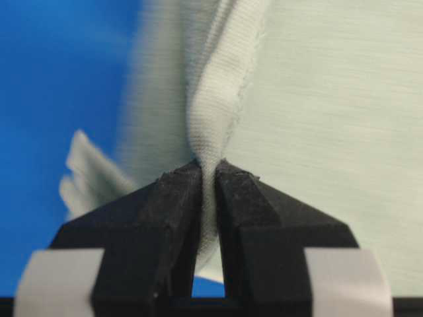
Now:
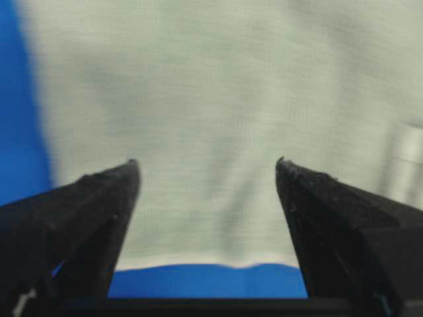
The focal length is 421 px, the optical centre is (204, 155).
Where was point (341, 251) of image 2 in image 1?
on the gripper
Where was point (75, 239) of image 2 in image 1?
on the gripper
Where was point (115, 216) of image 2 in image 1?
on the gripper
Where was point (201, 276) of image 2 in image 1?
out of view
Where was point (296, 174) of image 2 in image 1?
on the gripper
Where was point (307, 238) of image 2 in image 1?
on the gripper
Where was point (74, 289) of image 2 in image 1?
on the gripper
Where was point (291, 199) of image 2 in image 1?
on the gripper
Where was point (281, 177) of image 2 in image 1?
on the gripper
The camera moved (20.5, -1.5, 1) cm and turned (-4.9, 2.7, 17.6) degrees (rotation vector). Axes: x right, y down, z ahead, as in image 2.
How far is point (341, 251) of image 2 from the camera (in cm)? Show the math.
Match in image 1: it moves with the camera, so can't triangulate
Estimated depth ≈ 10.1 cm
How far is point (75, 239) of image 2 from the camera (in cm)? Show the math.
Match in image 1: it moves with the camera, so can't triangulate
Estimated depth ≈ 10.6 cm
